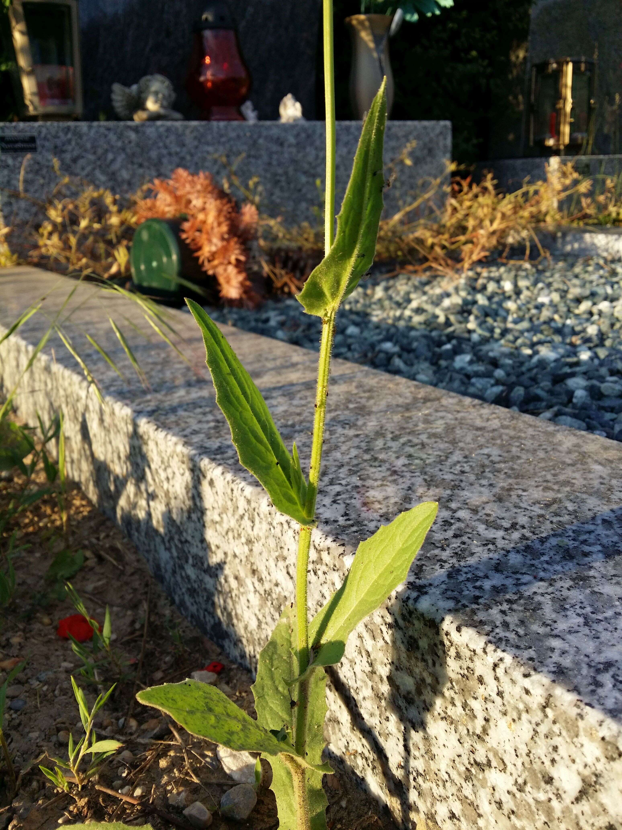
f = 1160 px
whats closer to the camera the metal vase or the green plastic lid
green plastic lid
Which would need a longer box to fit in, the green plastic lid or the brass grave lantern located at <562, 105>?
brass grave lantern
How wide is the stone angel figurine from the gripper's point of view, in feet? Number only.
0.4
